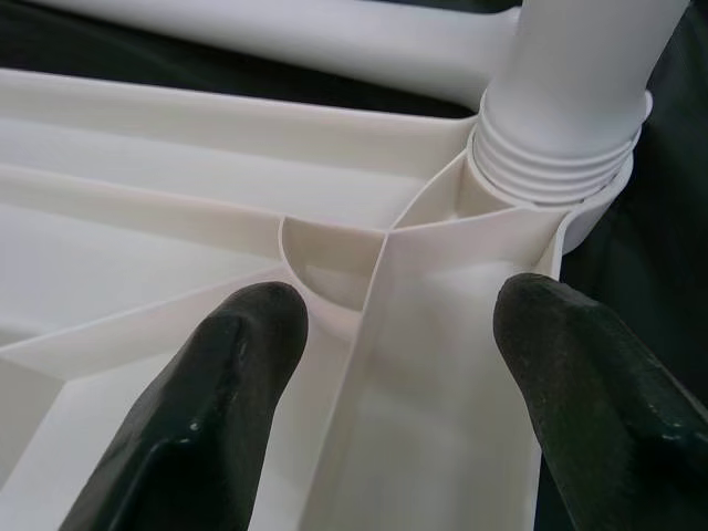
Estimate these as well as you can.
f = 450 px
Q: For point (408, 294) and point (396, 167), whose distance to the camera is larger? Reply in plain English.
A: Farther: point (396, 167)
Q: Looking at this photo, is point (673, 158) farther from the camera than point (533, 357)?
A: yes
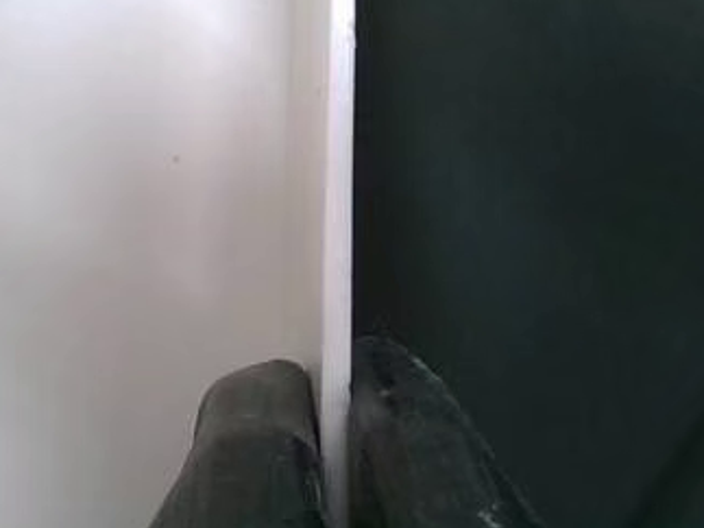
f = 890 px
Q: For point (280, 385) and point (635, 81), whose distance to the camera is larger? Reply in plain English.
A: Farther: point (635, 81)
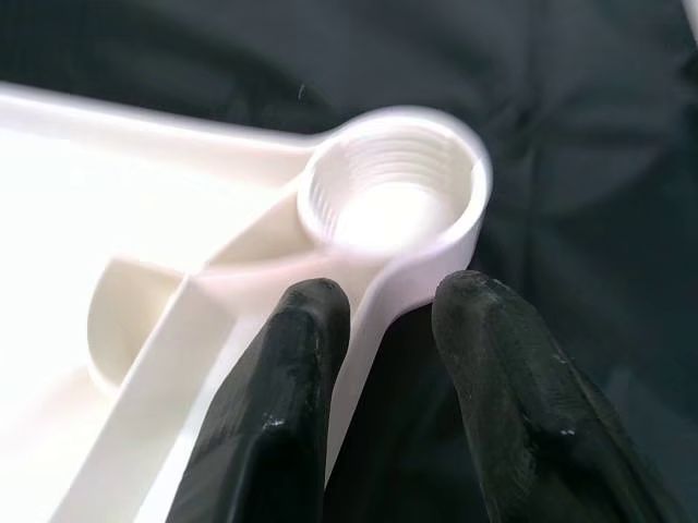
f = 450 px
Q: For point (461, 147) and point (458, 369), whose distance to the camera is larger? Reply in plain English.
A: Farther: point (461, 147)
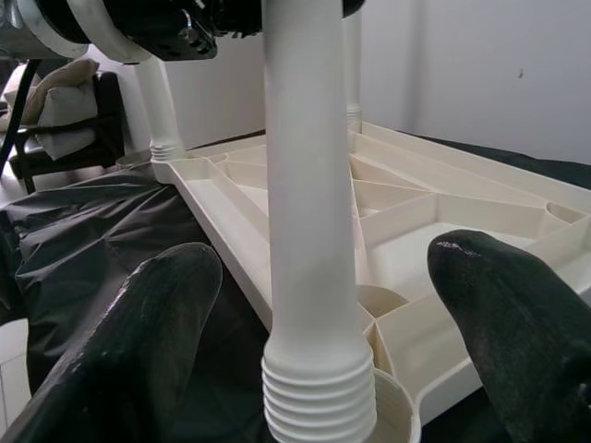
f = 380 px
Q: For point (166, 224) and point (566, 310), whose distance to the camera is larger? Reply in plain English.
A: Farther: point (166, 224)
